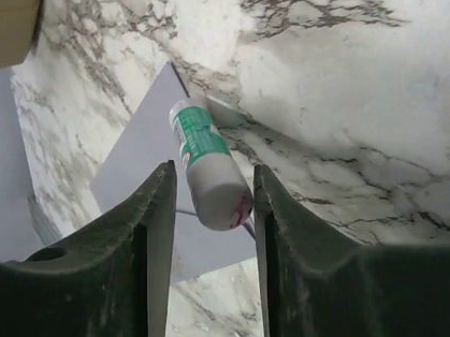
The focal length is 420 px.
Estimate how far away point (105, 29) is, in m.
0.283
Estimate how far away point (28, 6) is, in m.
0.358
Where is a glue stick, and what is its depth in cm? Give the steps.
Position in the image: (221, 194)
Endpoints: (185, 171), (231, 156)
Size in the image = √((231 - 185)² + (171 - 156)²) = 48 px
True size ≈ 1.8 cm
Depth = focal length · true size / size in the image = 420 · 1.8 / 48 = 15.8 cm
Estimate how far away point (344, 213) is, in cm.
15.9
